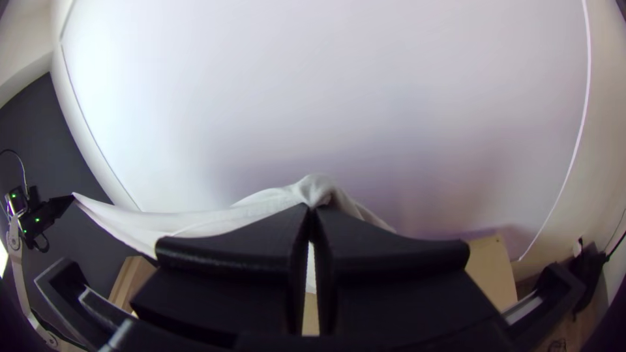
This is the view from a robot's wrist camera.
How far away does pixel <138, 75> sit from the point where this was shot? About 42.0 cm
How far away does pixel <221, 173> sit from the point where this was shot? About 55.4 cm
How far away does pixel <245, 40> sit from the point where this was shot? About 33.6 cm
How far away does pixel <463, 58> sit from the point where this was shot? About 27.1 cm
